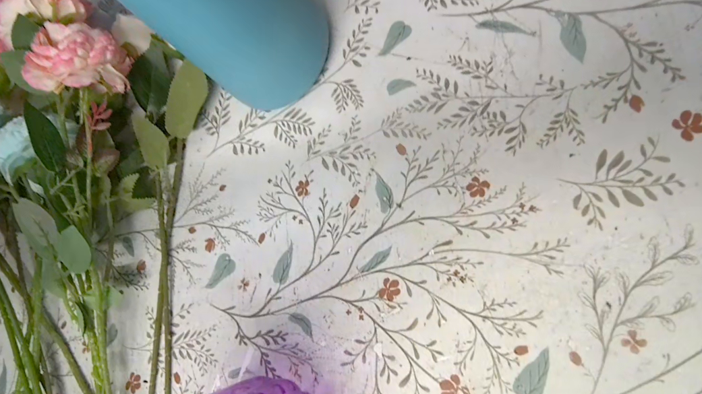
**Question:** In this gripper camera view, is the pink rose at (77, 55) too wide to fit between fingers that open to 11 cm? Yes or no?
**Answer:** No.

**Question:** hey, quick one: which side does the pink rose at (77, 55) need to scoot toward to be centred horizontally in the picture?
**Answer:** right

